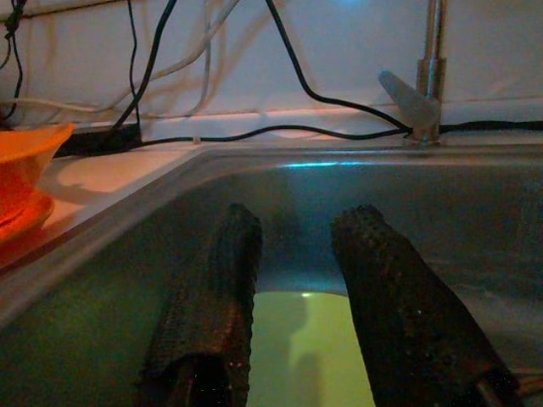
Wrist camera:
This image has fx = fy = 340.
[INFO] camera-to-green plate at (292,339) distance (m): 0.28
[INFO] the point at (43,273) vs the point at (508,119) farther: point at (508,119)
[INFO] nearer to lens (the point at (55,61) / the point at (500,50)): point at (500,50)
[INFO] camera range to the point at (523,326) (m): 0.33
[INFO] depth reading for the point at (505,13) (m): 0.34
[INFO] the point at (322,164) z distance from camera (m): 0.36
